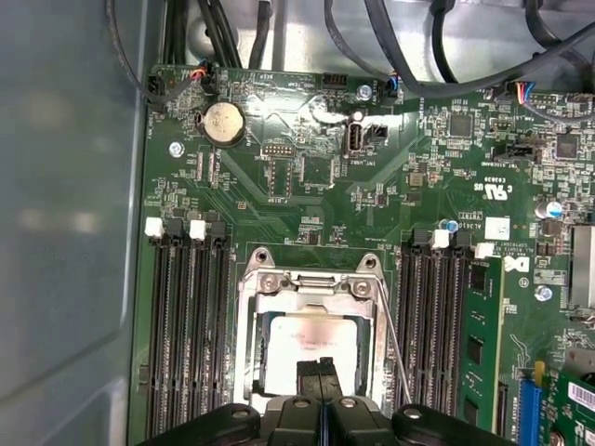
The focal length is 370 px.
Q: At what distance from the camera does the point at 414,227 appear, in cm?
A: 19.0 centimetres
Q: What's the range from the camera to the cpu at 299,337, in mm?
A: 180 millimetres
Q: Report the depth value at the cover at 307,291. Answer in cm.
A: 18.2 centimetres
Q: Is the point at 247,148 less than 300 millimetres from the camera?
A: yes
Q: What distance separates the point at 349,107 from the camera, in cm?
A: 19.1 centimetres
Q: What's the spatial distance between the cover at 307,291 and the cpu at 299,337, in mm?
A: 23 millimetres
